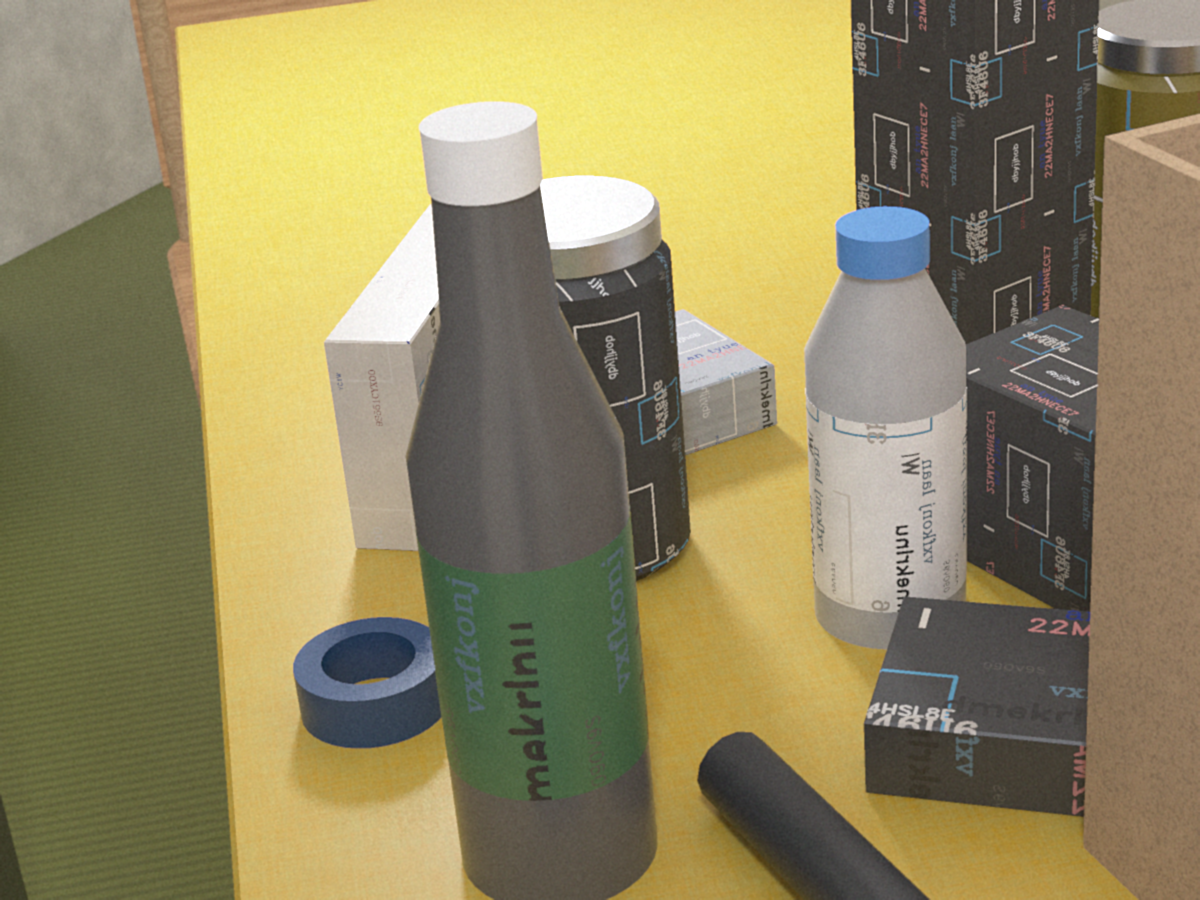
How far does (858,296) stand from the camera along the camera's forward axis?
0.680m

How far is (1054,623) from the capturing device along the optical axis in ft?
2.234

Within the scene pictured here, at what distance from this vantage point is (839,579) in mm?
721

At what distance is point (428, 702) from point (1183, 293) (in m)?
0.301

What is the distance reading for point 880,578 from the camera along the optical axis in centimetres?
71.2

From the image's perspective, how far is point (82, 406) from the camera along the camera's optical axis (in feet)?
9.600

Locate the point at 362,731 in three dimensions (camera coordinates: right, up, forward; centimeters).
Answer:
(-7.8, -9.2, 69.5)

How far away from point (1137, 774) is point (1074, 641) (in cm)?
9.1

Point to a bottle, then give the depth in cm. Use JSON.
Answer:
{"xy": [525, 541], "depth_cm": 56.0}

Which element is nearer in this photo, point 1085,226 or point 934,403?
point 934,403

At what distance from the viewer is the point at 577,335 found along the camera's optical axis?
0.722 metres

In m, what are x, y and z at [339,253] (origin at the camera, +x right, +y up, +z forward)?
(-0.134, 0.101, 1.091)

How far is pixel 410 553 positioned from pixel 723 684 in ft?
0.506

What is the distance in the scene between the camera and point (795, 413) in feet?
2.913

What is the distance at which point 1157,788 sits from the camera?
0.576 meters

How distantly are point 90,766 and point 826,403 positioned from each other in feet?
5.304

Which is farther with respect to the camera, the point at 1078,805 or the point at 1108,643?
the point at 1078,805
